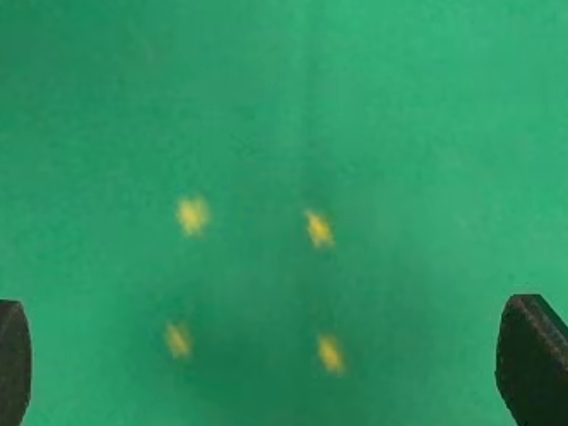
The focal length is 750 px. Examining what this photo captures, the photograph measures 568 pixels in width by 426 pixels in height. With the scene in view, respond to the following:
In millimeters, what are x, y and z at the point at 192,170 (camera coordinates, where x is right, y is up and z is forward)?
(-47, 21, 380)

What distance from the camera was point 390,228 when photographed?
384 millimetres

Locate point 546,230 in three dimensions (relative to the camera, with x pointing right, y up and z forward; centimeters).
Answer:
(13.2, -1.0, 39.0)

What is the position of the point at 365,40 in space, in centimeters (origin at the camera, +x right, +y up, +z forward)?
(4.0, 8.7, 39.5)

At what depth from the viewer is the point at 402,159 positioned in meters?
0.389

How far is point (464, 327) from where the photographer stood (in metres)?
0.381

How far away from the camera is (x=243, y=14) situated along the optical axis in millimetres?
392

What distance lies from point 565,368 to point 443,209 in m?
0.268

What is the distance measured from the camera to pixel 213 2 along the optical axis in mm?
392

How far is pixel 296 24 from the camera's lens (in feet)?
1.291

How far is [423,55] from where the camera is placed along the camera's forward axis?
397mm

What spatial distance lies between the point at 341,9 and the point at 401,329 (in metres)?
0.166

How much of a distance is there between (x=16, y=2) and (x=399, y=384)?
277 mm

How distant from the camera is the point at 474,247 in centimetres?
38.7

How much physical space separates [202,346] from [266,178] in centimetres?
9.1

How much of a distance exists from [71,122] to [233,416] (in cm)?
17.1

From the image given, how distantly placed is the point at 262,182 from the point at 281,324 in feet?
0.238

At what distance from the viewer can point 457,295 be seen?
0.383 m
